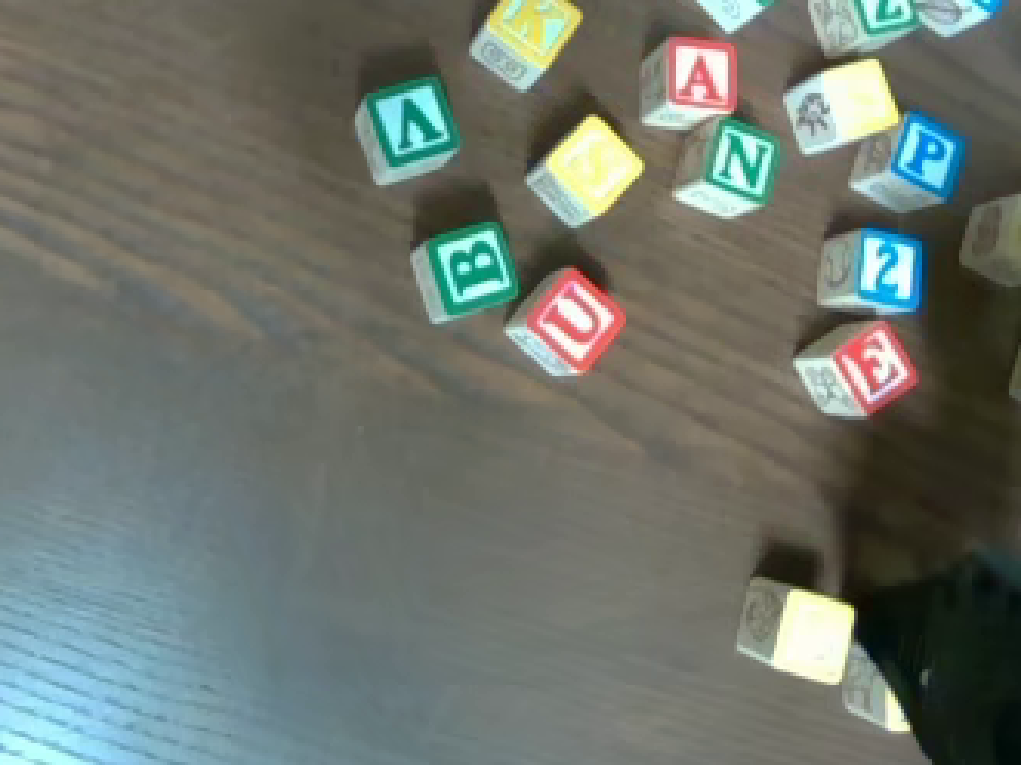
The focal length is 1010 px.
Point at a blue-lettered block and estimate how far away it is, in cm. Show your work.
Location: (905, 161)
Edges: (889, 207), (933, 119)
Apparent size = sqrt((933 - 889)^2 + (207 - 119)^2) = 98 px
Actual size ≈ 4.1 cm
Depth = focal length * actual size / apparent size = 1010 * 4.1 / 98 = 42.3 cm
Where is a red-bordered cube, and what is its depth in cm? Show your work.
Location: (569, 319)
Edges: (534, 360), (597, 288)
Apparent size = sqrt((597 - 534)^2 + (360 - 288)^2) = 96 px
Actual size ≈ 3.7 cm
Depth = focal length * actual size / apparent size = 1010 * 3.7 / 96 = 38.9 cm
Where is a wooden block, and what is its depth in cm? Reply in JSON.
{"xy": [522, 38], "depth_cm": 39.4}
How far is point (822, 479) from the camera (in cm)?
42.4
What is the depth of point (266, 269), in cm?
39.0
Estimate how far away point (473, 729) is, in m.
0.380
